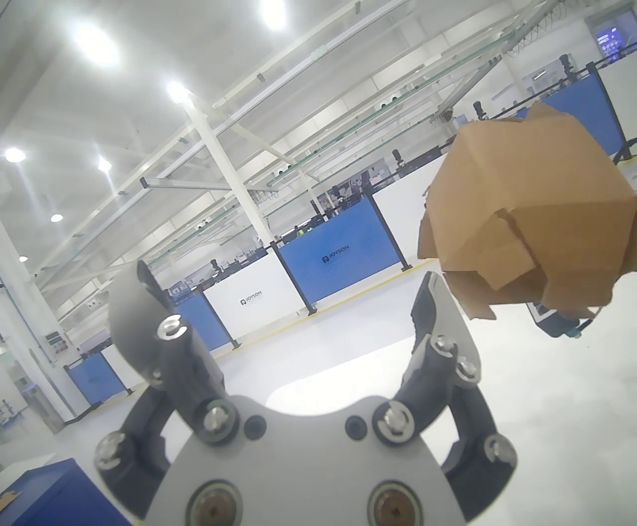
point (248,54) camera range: 3.91m
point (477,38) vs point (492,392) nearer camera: Point (492,392)
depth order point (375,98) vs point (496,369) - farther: Point (375,98)
